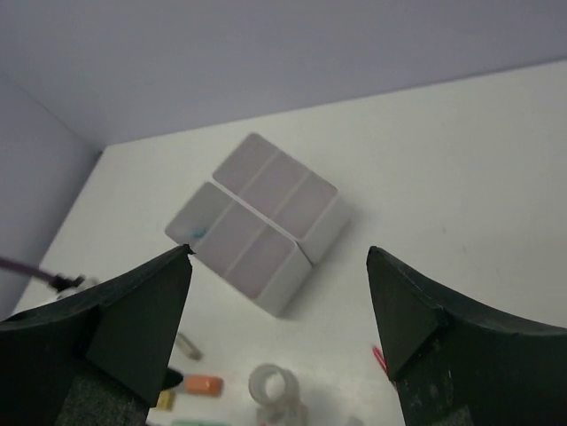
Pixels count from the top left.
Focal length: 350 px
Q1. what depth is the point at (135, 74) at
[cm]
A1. around 70.2 cm

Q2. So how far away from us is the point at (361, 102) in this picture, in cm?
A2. around 64.9 cm

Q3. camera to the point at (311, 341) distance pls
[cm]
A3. around 44.4 cm

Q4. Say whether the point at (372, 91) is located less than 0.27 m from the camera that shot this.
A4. no

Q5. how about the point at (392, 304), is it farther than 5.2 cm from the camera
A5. yes

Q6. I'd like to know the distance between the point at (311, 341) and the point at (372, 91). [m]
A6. around 0.458 m

